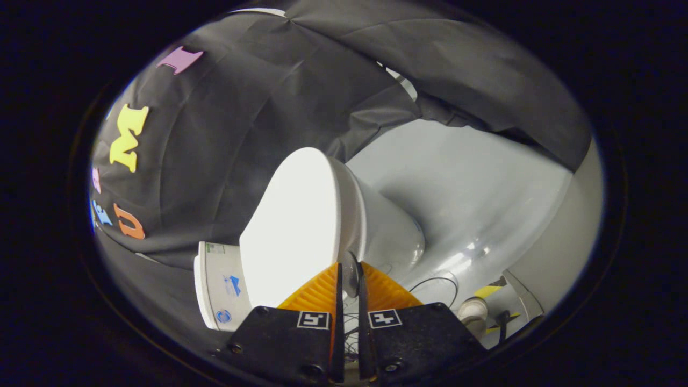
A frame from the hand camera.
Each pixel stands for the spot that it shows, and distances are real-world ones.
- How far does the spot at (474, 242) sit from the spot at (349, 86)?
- 88.0 cm
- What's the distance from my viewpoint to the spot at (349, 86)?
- 66.3 cm
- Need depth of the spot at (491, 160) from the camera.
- 44.8 cm
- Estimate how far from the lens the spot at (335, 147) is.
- 100.8 cm
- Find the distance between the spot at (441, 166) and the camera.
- 57.8 cm
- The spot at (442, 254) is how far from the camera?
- 44.6 cm
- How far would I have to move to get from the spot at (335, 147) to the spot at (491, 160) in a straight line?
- 83.7 cm
